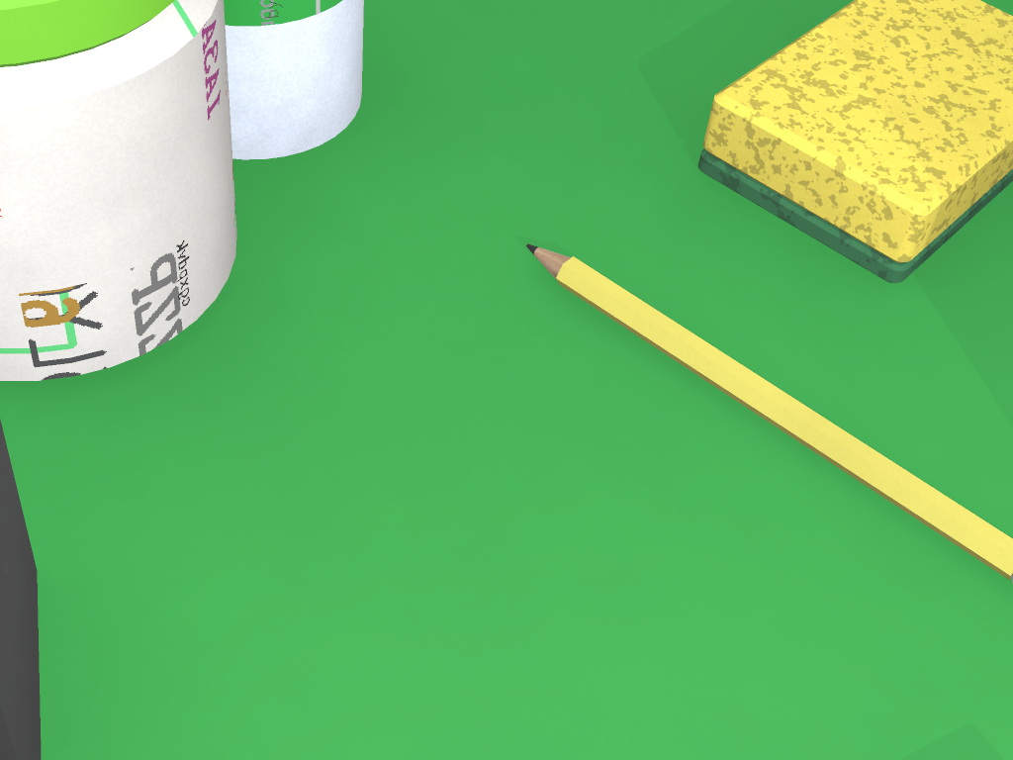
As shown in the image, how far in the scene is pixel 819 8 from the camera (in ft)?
1.479

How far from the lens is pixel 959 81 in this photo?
385 mm

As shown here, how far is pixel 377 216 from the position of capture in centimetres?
36.5

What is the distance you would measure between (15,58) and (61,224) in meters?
0.036

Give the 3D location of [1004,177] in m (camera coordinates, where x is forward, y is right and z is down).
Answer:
(0.391, 0.133, -0.054)

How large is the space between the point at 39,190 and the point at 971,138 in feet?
0.744

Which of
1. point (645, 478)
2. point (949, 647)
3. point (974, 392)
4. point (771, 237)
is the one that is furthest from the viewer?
point (771, 237)

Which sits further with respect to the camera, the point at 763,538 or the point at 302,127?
the point at 302,127

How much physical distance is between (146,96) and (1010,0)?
11.95 inches

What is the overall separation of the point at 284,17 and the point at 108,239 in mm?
86

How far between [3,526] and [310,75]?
163 millimetres

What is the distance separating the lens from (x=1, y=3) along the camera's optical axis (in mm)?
250

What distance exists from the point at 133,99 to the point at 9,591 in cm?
9.4

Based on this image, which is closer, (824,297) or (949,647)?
(949,647)

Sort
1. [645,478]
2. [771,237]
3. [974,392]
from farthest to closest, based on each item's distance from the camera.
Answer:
1. [771,237]
2. [974,392]
3. [645,478]

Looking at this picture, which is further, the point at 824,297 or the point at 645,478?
the point at 824,297

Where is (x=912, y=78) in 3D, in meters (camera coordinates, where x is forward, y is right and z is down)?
(0.384, 0.107, -0.079)

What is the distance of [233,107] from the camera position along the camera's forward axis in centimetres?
36.4

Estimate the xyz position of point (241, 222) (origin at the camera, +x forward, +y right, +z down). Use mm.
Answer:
(359, -65, -39)

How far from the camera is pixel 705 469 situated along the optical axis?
0.318 metres

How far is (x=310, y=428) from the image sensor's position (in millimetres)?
316

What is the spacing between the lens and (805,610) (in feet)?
0.967

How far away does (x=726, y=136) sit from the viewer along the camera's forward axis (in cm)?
37.6
